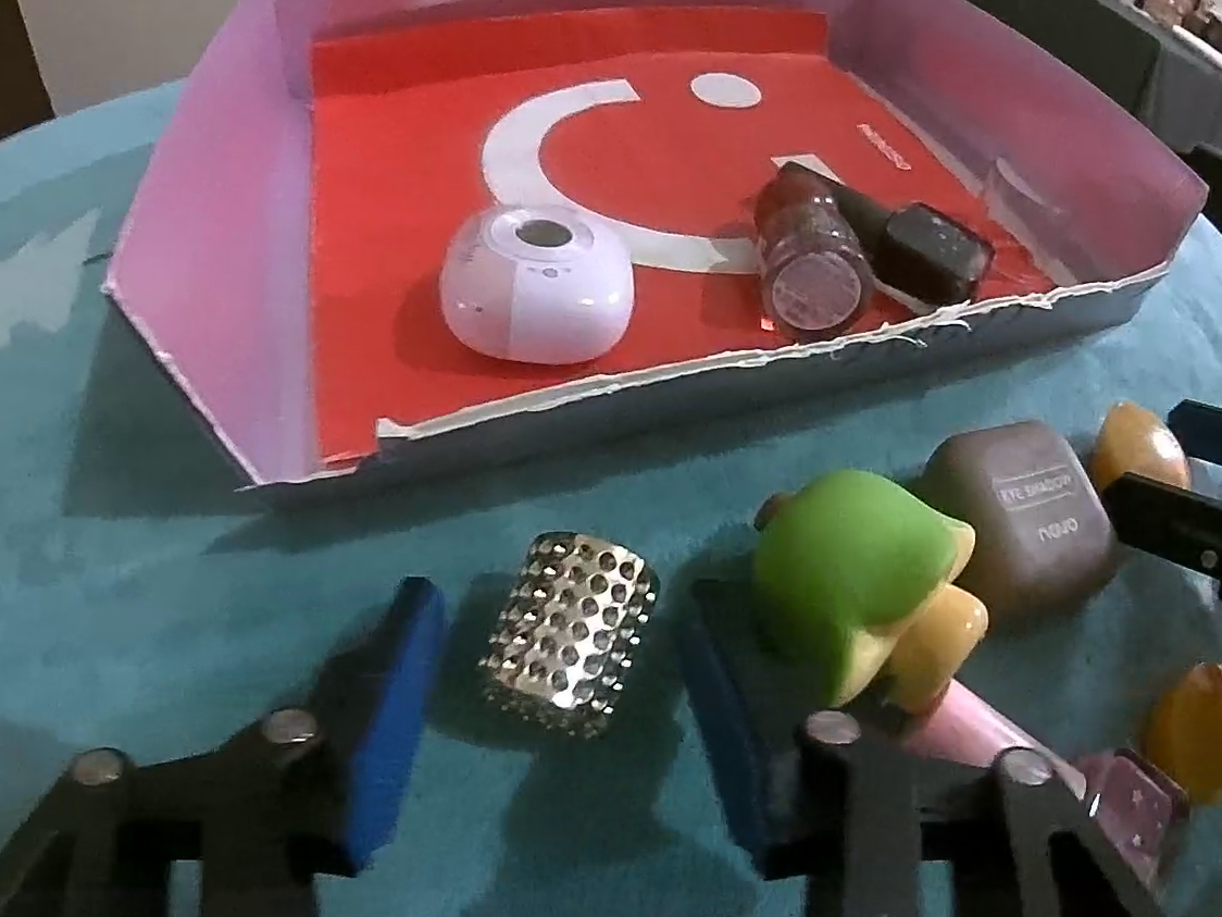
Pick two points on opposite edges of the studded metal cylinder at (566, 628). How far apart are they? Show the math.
Actual size ≈ 2.4 cm
Edges: (504, 603), (635, 657)
Apparent size = √((635 - 504)² + (657 - 603)²) = 142 px
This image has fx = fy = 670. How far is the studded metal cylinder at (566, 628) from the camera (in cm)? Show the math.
Depth = focal length × actual size / apparent size = 670 × 2.4 / 142 = 11.3 cm
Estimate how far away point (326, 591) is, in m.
0.130
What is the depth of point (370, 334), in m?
0.170
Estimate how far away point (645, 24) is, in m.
0.268
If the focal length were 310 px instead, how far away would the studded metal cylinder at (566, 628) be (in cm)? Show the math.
Depth = focal length × actual size / apparent size = 310 × 2.4 / 142 = 5.2 cm
